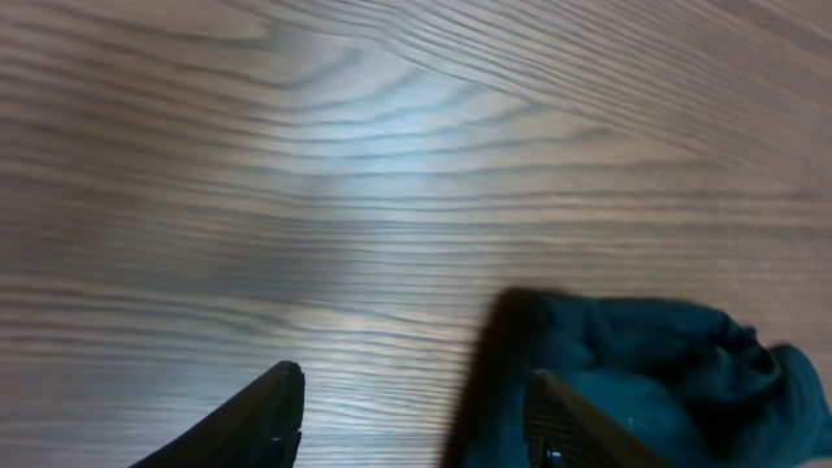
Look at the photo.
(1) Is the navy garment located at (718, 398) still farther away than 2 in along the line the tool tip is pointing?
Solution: yes
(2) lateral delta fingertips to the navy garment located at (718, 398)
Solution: right by 6.6 in
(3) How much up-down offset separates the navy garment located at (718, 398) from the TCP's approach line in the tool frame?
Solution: down by 4.4 in
